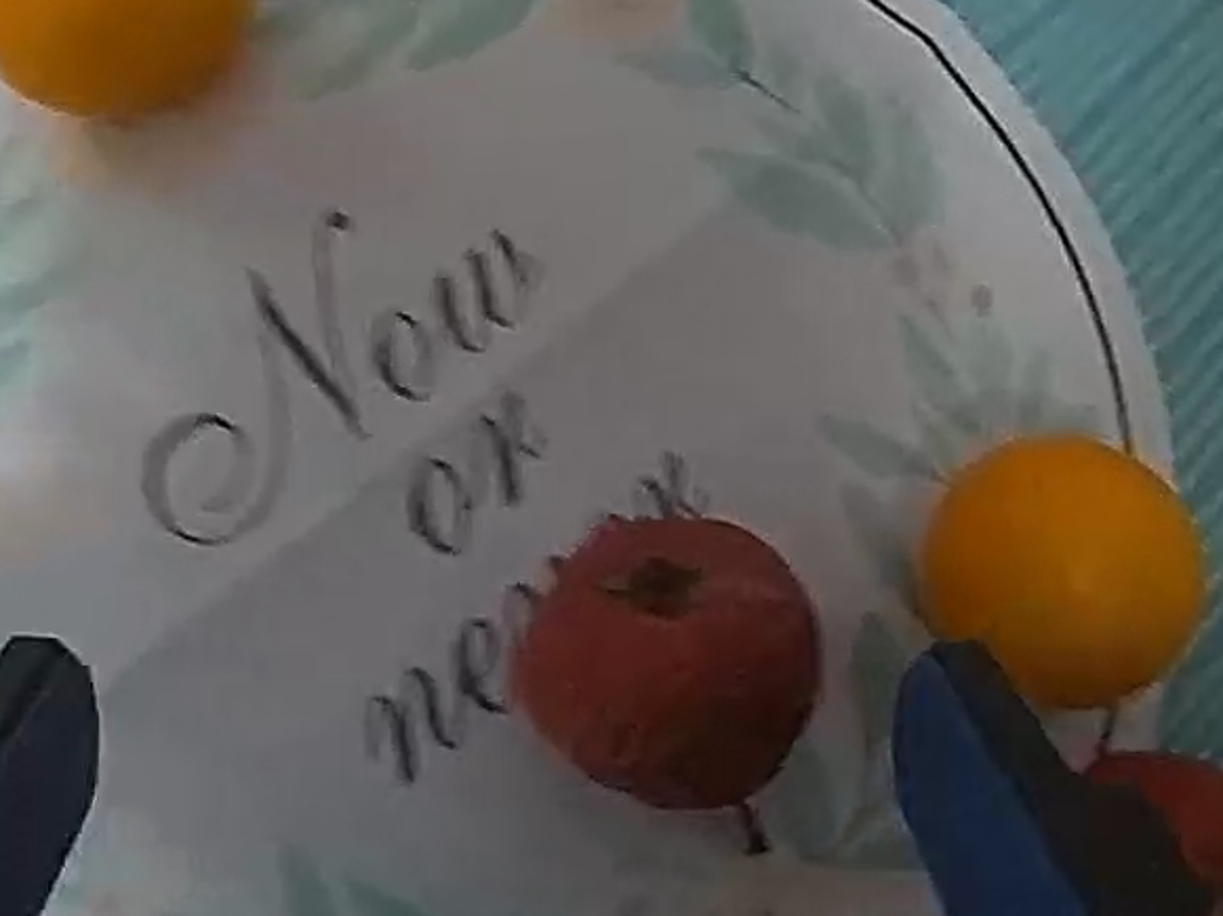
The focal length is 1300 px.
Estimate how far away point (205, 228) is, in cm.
17.2
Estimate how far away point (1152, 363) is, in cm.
16.7
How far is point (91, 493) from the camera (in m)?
0.161
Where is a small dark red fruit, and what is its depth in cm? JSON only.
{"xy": [668, 668], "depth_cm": 12.9}
